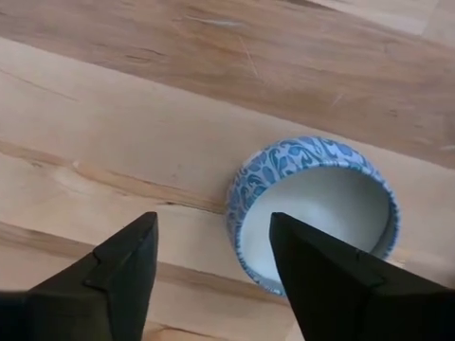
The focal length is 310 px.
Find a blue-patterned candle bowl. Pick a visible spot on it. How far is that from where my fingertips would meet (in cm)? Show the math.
Where the fingertips would meet: at (221, 223), depth ≈ 10.9 cm
Blue-patterned candle bowl: at (308, 179), depth ≈ 11.0 cm
Ahead = object depth − fingertip depth = 11.0 − 10.9 = 0.1 cm
Right of the fingertips ≈ 3.1 cm
Down from the fingertips ≈ -1.6 cm
Total distance = √(ahead² + right² + down²) = √(0.1² + 3.1² + (-1.6)²) = 3.5 cm
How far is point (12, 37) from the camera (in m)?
0.121
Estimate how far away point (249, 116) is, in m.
0.130
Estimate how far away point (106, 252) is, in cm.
7.3
